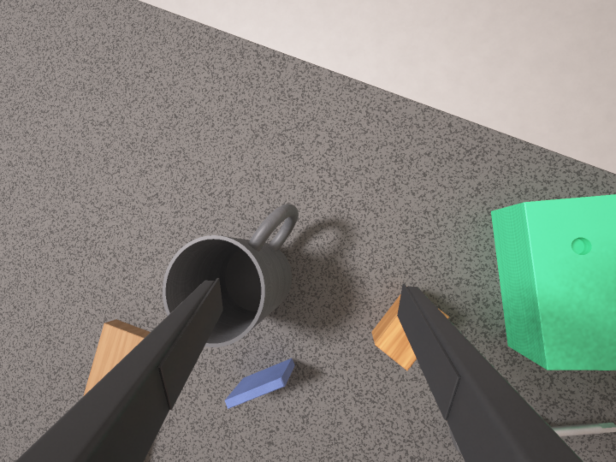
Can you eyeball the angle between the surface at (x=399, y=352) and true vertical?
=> roughly 90 deg
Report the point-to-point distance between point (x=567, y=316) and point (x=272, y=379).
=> roughly 21.4cm
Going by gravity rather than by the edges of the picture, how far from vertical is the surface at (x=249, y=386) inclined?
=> roughly 1 deg
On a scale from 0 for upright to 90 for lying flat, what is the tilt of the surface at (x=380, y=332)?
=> roughly 1 deg
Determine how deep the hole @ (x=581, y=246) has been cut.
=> roughly 0.5cm
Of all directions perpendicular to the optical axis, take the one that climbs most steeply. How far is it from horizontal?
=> roughly 10 deg
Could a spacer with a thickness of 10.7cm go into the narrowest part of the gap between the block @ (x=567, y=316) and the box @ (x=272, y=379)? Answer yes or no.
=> yes
